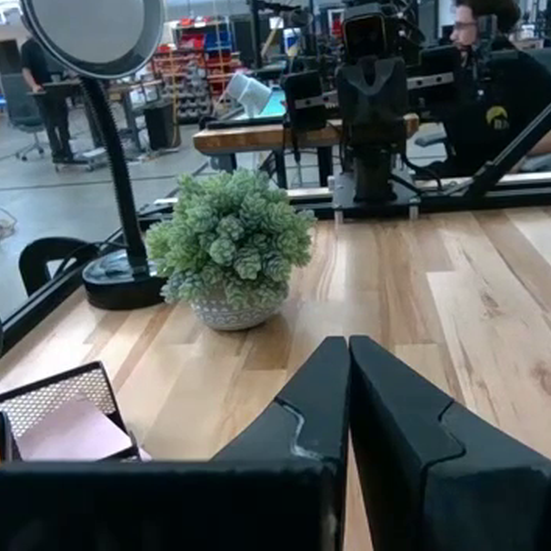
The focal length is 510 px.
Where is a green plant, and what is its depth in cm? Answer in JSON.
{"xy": [232, 242], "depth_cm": 40.4}
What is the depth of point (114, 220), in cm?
373.9
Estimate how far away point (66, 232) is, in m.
3.56
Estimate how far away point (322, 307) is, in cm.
49.9
